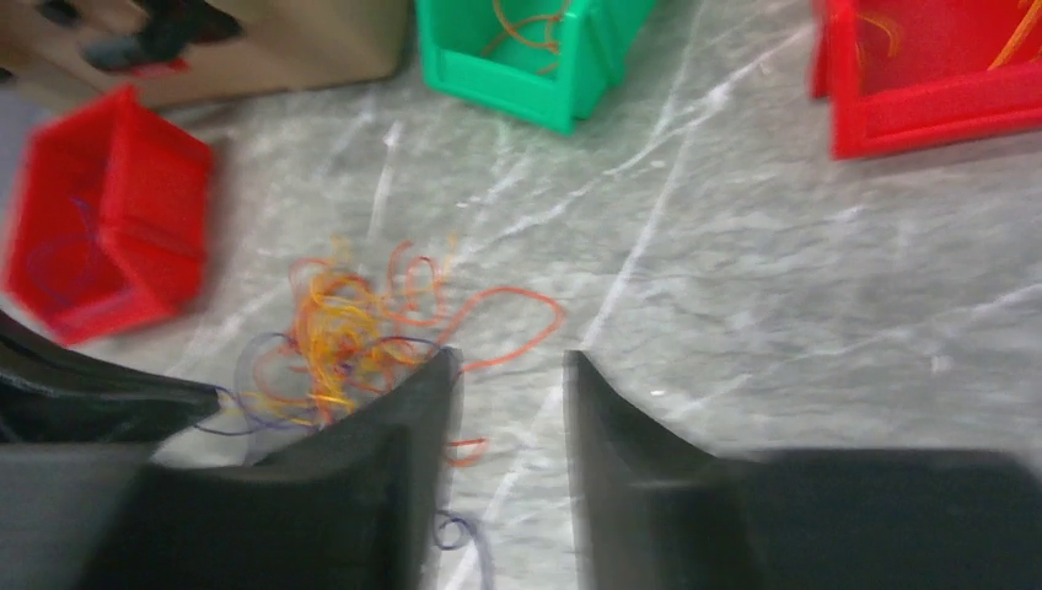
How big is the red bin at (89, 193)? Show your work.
Actual size ≈ 19.2 cm
Edges: (101, 335), (118, 89)
Size in the image = √((118 − 101)² + (335 − 89)²) = 247 px
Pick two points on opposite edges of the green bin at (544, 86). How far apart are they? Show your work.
Actual size ≈ 13.1 cm
Edges: (424, 66), (624, 66)
Size in the image = 624 − 424 = 200 px
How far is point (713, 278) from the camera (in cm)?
29.1
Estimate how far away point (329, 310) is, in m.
0.376
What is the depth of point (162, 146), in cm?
42.7
